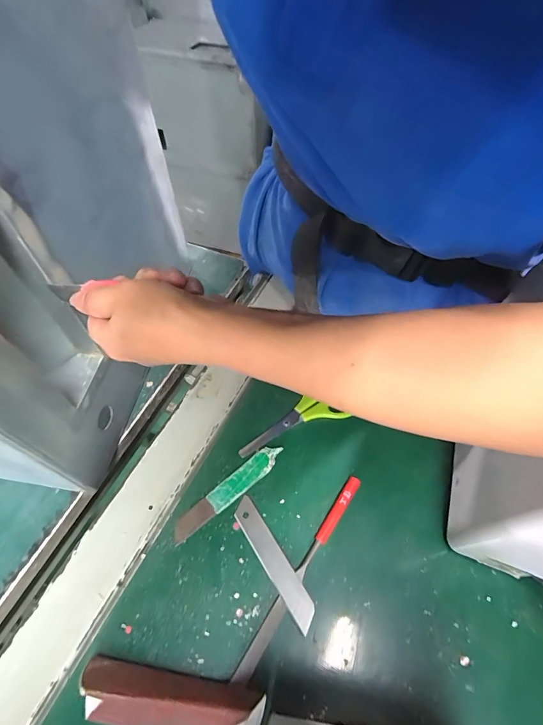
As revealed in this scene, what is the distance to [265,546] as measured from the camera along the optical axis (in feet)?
0.939

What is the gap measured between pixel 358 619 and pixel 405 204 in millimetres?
282

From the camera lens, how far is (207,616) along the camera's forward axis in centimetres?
26.3

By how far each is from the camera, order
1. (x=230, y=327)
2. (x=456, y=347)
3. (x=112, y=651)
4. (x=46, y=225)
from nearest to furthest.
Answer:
(x=456, y=347)
(x=230, y=327)
(x=46, y=225)
(x=112, y=651)

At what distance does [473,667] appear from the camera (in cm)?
24.7

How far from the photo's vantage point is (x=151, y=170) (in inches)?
13.49

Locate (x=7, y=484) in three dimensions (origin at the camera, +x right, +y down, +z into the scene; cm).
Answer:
(-23.9, 11.0, 32.2)

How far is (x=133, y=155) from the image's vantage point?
31.0cm

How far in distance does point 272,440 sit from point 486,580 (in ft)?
0.653

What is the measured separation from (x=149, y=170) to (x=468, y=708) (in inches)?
19.32

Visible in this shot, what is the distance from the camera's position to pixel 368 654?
249mm

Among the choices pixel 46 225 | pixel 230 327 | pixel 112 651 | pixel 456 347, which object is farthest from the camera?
pixel 112 651

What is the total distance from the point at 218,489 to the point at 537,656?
26.0 centimetres

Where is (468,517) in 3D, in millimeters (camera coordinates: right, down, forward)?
(143, 112, 259)

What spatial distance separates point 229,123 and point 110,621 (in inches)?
54.21

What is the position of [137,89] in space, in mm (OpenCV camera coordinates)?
(-113, -229, 298)

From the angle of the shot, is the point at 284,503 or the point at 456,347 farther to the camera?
the point at 284,503

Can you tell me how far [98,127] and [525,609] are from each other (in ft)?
1.541

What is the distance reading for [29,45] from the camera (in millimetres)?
189

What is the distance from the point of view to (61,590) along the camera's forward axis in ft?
0.866

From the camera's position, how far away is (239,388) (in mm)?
359

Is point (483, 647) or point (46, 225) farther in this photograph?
point (483, 647)

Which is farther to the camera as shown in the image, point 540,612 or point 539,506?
point 540,612
